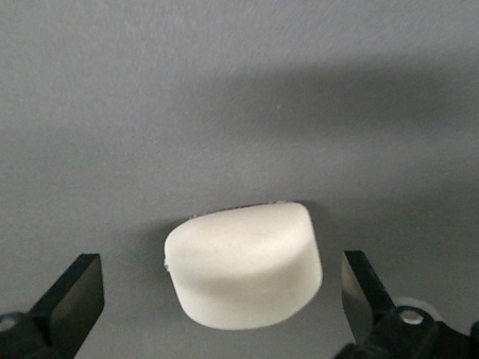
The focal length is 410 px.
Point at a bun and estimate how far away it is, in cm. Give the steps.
Position in the image: (244, 265)
Edges: (172, 283), (318, 253)
Size in the image = sqrt((318 - 172)^2 + (283 - 253)^2) = 149 px
Actual size ≈ 6.2 cm
Depth = focal length * actual size / size in the image = 410 * 6.2 / 149 = 17.1 cm
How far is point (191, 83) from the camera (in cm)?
17.4
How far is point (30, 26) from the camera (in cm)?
17.5
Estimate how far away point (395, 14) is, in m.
0.161
